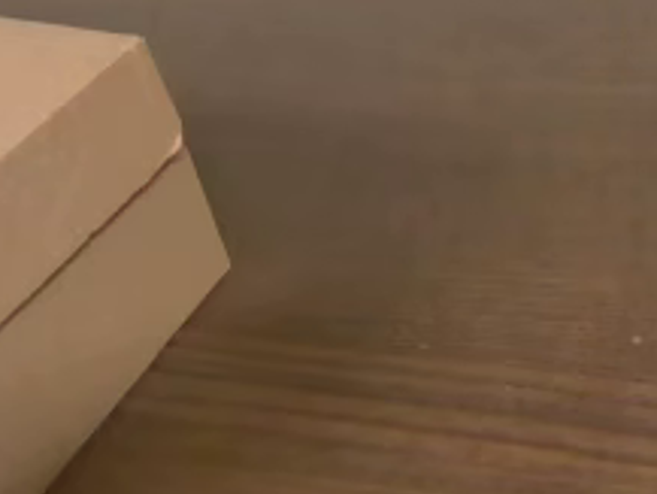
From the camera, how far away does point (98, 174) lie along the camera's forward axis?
0.293 meters

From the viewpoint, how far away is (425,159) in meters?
0.390

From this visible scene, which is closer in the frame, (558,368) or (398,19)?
(558,368)

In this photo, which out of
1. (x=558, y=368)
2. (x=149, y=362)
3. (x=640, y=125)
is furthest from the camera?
(x=640, y=125)

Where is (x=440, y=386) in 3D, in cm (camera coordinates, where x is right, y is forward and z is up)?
(3.5, 30.6, -4.2)

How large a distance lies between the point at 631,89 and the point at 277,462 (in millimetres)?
213

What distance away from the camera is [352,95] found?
434 millimetres

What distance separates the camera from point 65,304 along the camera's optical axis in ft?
0.968

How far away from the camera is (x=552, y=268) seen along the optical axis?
332 millimetres

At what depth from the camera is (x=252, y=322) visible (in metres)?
0.344

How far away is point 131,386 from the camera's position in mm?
334

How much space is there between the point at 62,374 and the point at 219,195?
12.0 centimetres

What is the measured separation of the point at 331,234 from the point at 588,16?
172mm

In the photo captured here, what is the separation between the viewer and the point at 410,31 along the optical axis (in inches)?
18.28

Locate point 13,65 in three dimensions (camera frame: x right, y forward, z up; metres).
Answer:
(-0.095, 0.298, 0.055)

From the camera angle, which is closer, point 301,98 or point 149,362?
point 149,362

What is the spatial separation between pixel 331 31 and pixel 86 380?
9.26 inches

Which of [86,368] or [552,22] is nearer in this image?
[86,368]

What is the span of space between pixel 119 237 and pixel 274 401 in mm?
71

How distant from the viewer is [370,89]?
1.422 feet

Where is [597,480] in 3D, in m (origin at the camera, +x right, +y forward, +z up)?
(0.074, 0.271, -0.063)

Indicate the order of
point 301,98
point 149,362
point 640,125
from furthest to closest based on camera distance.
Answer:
1. point 301,98
2. point 640,125
3. point 149,362

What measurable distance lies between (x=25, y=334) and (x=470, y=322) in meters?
0.137
